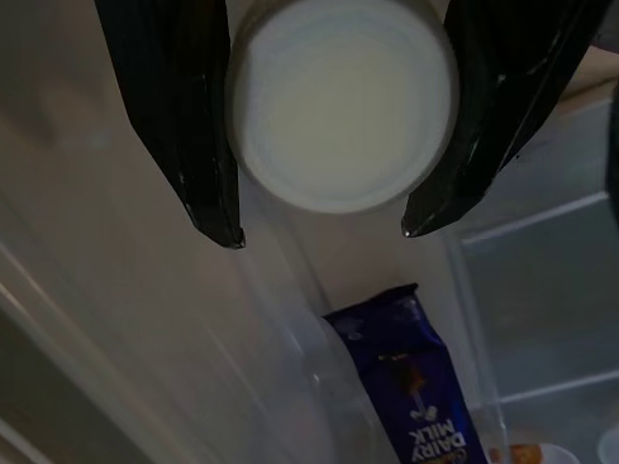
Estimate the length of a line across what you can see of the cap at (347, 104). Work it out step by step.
True size: about 3.4 cm
Endpoints: (225, 104), (457, 104)
Apparent size = 457 - 225 = 232 px
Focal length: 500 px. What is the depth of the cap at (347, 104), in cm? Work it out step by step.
Distance = focal length * true size / apparent size = 500 * 3.4 / 232 = 7.3 cm
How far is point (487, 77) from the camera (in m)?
0.069
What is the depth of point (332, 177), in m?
0.082
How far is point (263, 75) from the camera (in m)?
0.072
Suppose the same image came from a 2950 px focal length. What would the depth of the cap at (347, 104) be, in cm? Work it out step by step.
Distance = focal length * true size / apparent size = 2950 * 3.4 / 232 = 43.2 cm
